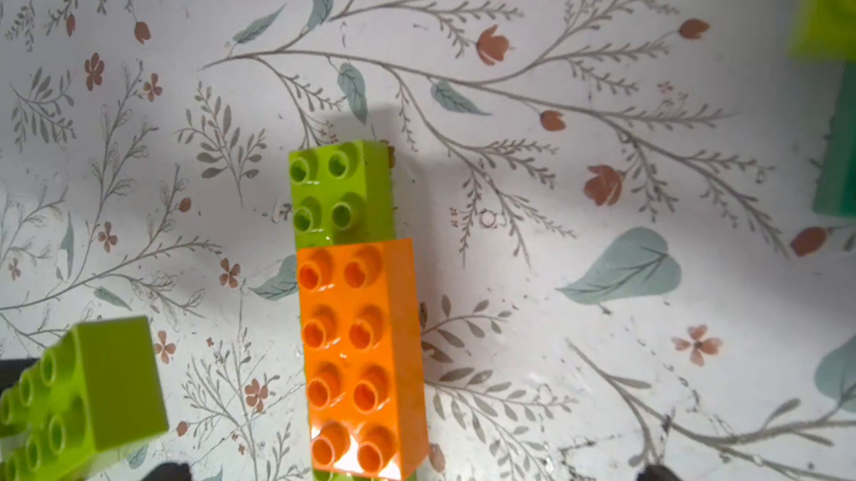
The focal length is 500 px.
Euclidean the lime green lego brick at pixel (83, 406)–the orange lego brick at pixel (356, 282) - 2.9 in
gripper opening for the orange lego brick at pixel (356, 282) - 1.4 in
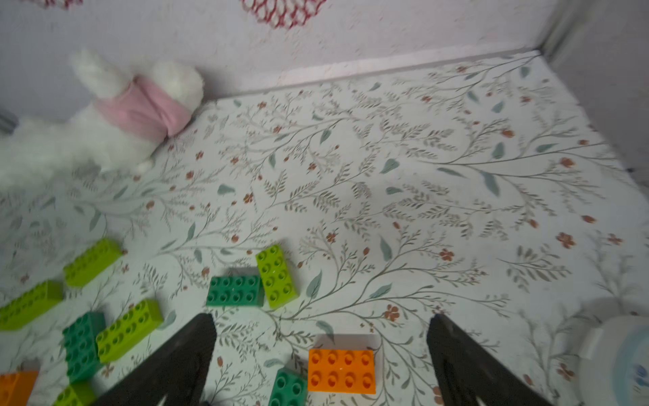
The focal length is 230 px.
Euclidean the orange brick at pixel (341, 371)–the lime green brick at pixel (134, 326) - 9.9 in
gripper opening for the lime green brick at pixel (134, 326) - 1.5 in
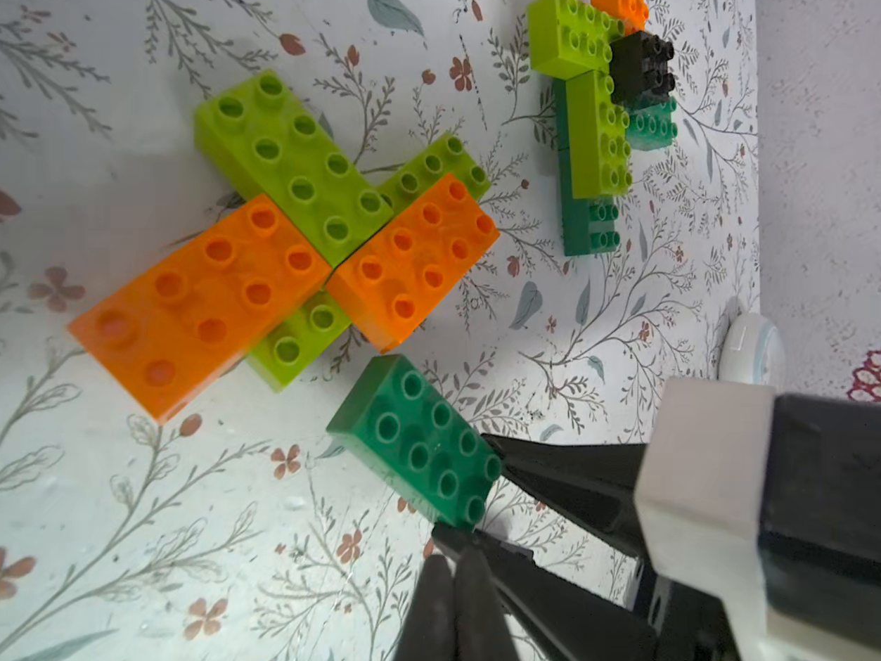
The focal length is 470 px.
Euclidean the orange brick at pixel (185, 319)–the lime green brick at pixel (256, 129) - 2.5 in
